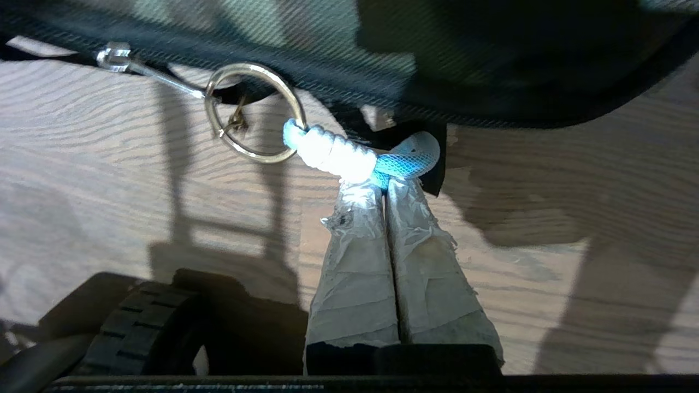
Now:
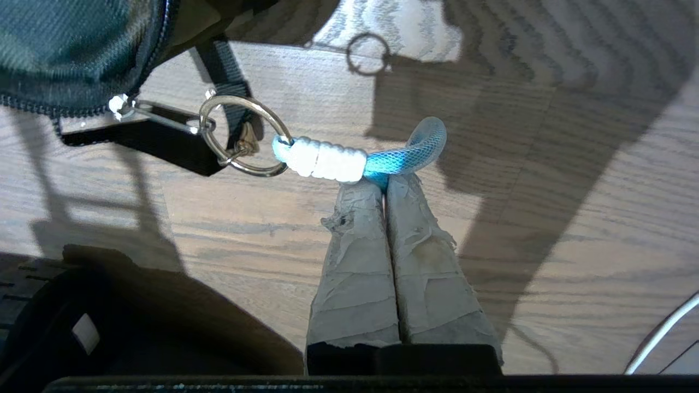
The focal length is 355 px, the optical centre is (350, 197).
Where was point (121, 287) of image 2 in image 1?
[225, 317]
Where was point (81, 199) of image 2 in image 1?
[209, 222]
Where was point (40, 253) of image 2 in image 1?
[150, 275]
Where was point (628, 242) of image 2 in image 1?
out of view
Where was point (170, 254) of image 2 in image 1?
[289, 285]
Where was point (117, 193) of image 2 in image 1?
[250, 218]
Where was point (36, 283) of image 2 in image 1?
[163, 309]
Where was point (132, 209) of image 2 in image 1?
[261, 236]
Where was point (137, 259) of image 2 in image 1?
[252, 288]
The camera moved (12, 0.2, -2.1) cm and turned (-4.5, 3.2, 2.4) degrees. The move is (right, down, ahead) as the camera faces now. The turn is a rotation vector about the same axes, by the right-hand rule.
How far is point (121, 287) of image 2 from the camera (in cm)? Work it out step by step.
Match in image 1: (225, 317)
Lens distortion: small
With the camera's turn undone = (225, 317) rotated by (4.5, -3.2, -2.4) degrees = (210, 294)
Shift in x = 210 - 121 = 89 px
Pixels from centre = 210 - 350 = -140 px
Depth = (focal length * move right - pixels from centre * move ahead) / shift = (355 * 12 - (-140) * (-2.1)) / 89 = (4260 - 294) / 89 = 3966 / 89 = 44.6 cm
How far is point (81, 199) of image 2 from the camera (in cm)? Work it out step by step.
Match in image 1: (209, 222)
Lens distortion: small
With the camera's turn undone = (209, 222) rotated by (4.5, -3.2, -2.4) degrees = (187, 201)
Shift in x = 187 - 81 = 106 px
Pixels from centre = 187 - 350 = -163 px
Depth = (focal length * move right - pixels from centre * move ahead) / shift = (355 * 12 - (-163) * (-2.1)) / 106 = (4260 - 342.3) / 106 = 3917.7 / 106 = 37.0 cm
